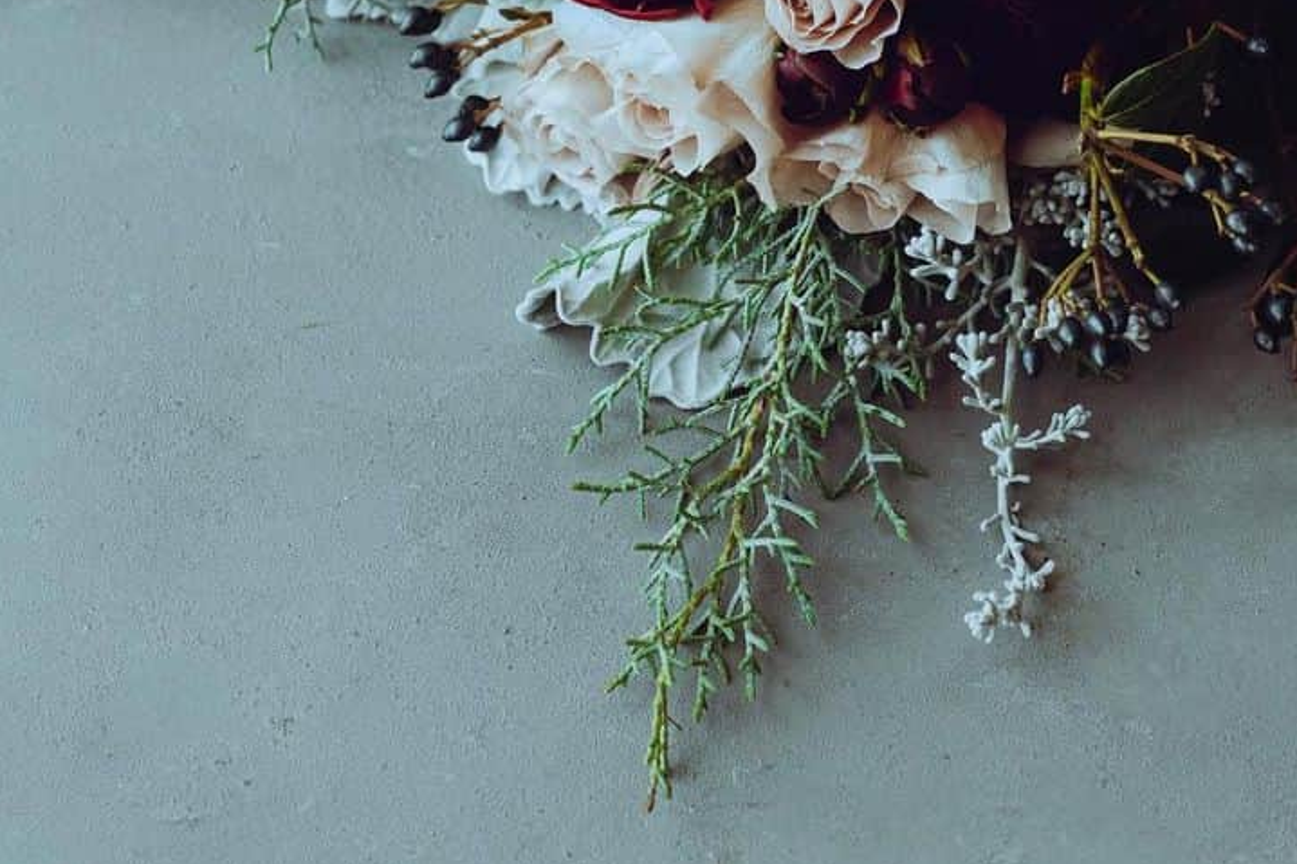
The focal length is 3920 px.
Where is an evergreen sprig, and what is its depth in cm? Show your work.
Location: (749, 430)
Edge pixels: (652, 803), (774, 210)
Apparent size = √((774 - 652)² + (803 - 210)²) = 605 px
Physical size ≈ 16.1 cm
Distance = focal length · physical size / apparent size = 3920 · 16.1 / 605 = 104.3 cm
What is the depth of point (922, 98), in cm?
99.9
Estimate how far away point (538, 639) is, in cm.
102.2
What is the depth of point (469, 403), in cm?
106.1
